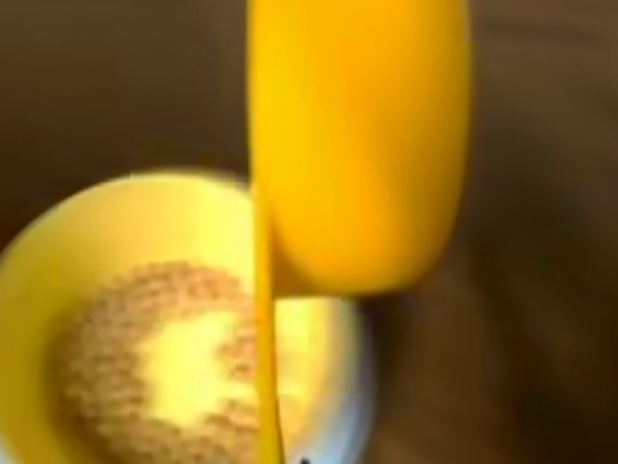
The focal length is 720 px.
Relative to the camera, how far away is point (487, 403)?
0.306m

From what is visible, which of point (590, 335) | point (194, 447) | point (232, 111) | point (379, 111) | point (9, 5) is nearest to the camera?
point (379, 111)

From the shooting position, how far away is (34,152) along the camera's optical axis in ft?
1.181

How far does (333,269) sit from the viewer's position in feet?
0.335

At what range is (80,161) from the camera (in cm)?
35.9

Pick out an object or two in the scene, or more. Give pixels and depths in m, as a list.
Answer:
- bright yellow scoop [359, 86]: 0.097 m

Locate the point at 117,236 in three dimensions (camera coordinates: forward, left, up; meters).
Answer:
(0.260, 0.071, -0.002)

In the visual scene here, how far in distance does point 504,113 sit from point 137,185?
0.699 feet

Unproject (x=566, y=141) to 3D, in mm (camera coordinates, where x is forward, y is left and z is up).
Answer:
(376, -130, 45)

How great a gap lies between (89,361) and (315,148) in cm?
19.4

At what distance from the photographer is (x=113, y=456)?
24.6 centimetres

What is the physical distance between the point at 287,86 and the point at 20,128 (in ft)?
1.022

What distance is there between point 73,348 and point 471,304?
0.176 metres

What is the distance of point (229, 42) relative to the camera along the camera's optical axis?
400 millimetres

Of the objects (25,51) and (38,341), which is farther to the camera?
(25,51)

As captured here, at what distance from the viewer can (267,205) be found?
99 millimetres

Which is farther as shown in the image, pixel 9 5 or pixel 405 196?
pixel 9 5

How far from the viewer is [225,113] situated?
37.6 centimetres
